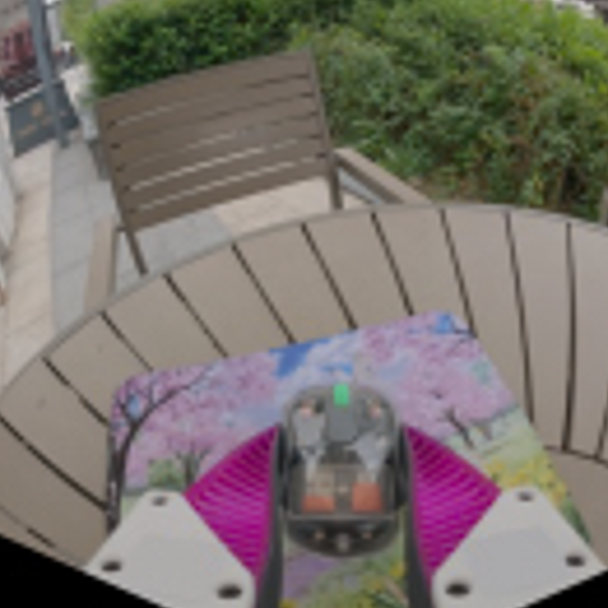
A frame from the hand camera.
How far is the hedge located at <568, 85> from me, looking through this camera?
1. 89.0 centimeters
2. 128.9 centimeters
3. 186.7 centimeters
2.
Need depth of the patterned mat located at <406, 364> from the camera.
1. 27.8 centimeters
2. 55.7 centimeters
1.
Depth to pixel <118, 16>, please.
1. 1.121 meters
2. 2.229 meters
2.
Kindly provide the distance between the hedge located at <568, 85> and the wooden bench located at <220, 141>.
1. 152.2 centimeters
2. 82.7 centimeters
1.
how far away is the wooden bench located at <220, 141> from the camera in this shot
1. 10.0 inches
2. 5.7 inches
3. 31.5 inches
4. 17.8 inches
3.
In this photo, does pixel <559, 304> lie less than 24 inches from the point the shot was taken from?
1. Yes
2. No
1.
